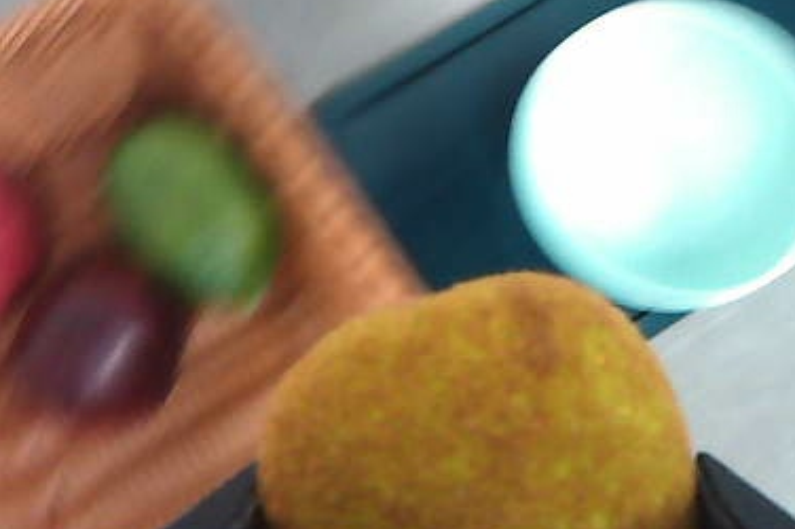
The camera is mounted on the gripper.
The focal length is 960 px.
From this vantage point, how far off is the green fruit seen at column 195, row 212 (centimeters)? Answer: About 35.4 centimeters from the camera.
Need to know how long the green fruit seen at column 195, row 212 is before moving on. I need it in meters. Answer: Around 0.076 meters, longest side.
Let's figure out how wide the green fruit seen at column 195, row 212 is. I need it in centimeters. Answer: Looks like 5.3 centimeters.
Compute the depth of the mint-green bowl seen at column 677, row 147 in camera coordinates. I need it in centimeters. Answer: 42.2 centimeters.
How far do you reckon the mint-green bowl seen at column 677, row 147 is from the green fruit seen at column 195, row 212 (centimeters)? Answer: I get 20.5 centimeters.
